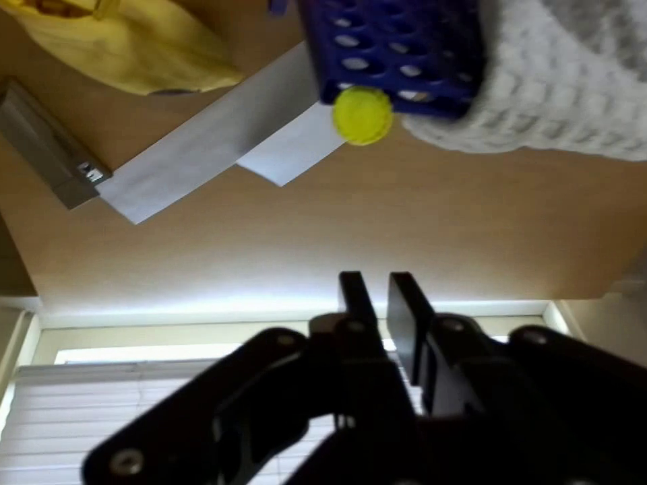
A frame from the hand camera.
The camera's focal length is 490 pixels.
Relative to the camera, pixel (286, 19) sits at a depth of 46.8 cm.
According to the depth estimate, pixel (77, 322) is 76.6 cm from the camera.
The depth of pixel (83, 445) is 65.0 cm.
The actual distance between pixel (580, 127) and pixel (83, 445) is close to 68.4 cm.
